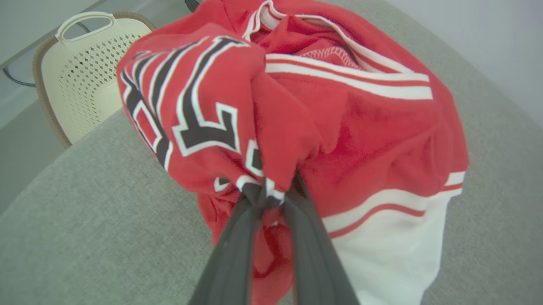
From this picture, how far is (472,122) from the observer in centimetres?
18.2

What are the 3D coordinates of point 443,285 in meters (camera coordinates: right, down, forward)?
(0.116, 0.084, 0.131)

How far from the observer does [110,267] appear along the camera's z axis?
0.119 metres

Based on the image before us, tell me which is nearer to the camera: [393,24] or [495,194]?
[495,194]

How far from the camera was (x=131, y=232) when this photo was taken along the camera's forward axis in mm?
124

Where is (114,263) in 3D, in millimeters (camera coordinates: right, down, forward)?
(-95, 62, 119)

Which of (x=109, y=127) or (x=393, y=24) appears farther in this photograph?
(x=393, y=24)

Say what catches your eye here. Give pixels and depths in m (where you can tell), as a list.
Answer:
- cream perforated basket (85,76): 0.442 m
- garment (339,127)

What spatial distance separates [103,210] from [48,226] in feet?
0.122

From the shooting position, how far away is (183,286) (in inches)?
4.64

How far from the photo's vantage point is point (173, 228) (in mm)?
126

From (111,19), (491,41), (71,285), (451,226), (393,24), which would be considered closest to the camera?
(71,285)

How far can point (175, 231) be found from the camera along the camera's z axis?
125 mm

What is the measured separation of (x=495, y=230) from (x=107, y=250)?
0.277 meters

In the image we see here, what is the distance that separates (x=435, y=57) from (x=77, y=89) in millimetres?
653

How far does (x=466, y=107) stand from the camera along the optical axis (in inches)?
7.35

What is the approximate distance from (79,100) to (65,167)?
0.442 meters

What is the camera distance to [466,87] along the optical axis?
0.649ft
